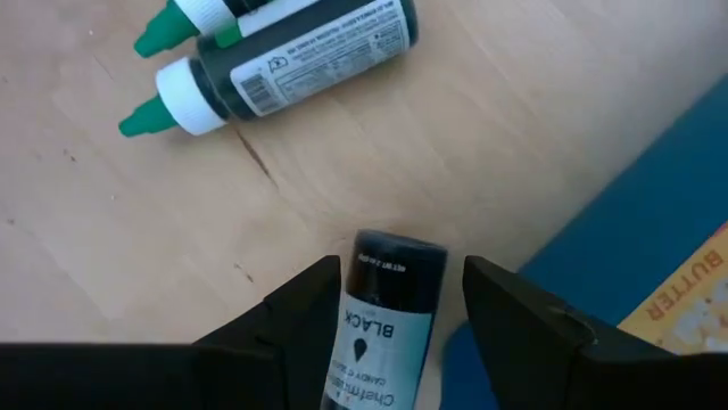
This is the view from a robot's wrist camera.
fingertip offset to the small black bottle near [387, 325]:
Left by 0.2 inches, down by 0.7 inches, back by 0.0 inches.
